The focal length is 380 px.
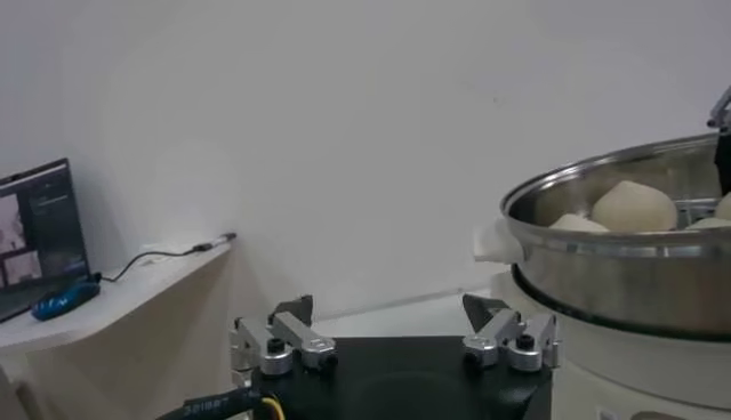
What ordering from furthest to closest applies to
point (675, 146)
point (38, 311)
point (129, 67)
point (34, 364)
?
1. point (34, 364)
2. point (129, 67)
3. point (38, 311)
4. point (675, 146)

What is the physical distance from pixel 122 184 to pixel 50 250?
22.2 cm

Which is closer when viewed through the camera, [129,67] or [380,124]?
[380,124]

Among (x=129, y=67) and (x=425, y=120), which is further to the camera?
(x=129, y=67)

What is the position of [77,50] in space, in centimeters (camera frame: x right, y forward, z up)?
(-56.9, 72.3, 31.7)

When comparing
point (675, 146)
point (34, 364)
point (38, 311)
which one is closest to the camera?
point (675, 146)

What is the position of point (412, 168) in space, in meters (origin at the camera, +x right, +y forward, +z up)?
(0.078, 0.673, 0.081)

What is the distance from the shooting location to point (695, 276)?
0.222 meters

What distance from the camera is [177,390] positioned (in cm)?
87.0

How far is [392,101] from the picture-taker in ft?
2.138

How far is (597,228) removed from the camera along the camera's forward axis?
0.344 meters

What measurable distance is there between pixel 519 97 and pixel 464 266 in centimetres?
30.9

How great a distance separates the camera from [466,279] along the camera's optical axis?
70.3cm

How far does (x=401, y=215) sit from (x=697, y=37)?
1.726ft

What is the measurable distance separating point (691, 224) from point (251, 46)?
27.32 inches

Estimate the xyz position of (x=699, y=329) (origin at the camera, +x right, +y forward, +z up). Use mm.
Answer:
(205, 230, -72)

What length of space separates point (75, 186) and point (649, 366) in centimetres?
99.3

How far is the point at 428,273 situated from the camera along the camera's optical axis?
2.337 feet

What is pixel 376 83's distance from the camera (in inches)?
25.56

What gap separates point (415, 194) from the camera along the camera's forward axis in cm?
68.2

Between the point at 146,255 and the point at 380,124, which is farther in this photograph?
the point at 146,255

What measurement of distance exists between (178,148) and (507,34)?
0.634 meters

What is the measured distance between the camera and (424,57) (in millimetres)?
627
